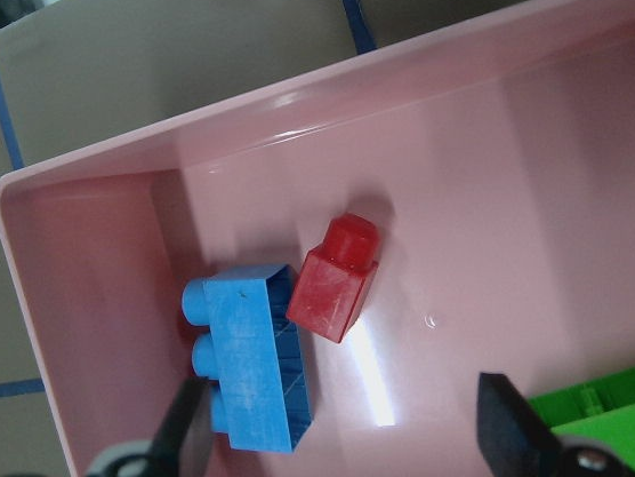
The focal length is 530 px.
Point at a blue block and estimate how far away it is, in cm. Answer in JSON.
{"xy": [248, 351], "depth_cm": 28.7}
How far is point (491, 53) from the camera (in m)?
0.202
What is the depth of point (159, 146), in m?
0.238
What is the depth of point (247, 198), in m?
0.308
